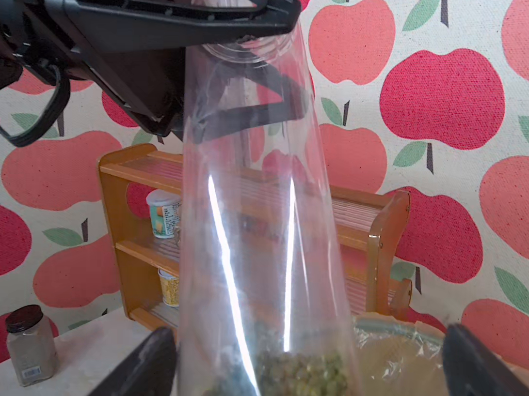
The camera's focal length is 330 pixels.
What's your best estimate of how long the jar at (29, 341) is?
0.113 m
